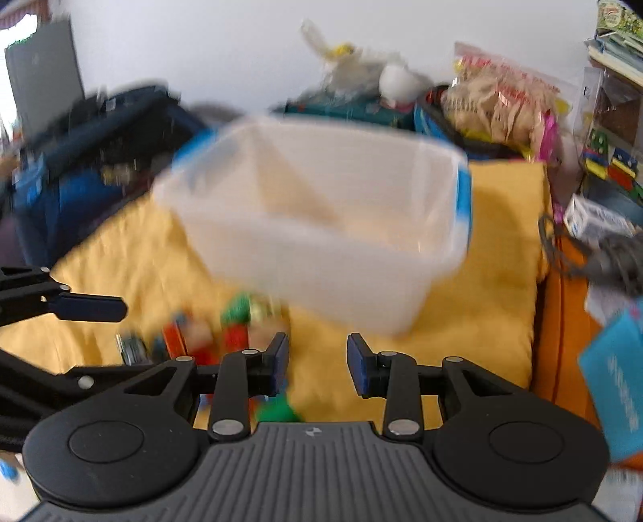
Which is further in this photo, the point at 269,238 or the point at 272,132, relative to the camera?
the point at 272,132

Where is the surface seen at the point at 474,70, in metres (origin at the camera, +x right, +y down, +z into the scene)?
(0.295, -0.378, 0.416)

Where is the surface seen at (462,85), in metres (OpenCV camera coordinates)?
(0.257, -0.328, 0.413)

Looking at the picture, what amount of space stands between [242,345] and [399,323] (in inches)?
5.58

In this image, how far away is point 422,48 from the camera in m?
0.49

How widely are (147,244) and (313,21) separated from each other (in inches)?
25.71

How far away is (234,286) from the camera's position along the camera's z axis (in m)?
0.31

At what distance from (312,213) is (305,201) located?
0.063ft

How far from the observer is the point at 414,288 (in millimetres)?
202

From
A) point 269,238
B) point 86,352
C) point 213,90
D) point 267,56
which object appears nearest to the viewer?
point 269,238

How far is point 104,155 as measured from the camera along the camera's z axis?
840mm

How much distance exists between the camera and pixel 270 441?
5.1 centimetres

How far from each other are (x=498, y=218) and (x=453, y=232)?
0.20 meters

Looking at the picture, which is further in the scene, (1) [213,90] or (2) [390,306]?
(1) [213,90]

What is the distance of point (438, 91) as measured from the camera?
461 millimetres

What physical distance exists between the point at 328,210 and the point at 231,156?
13.9cm

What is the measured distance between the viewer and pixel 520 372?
0.23m

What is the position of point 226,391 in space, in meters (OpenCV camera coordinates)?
(-0.024, 0.031, 0.071)

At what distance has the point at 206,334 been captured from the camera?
25.9cm

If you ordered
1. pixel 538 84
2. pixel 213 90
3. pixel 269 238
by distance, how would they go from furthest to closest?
1. pixel 213 90
2. pixel 538 84
3. pixel 269 238

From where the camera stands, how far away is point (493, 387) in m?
0.07

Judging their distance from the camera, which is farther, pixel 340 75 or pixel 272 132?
pixel 340 75

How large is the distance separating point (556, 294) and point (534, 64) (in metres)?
0.47
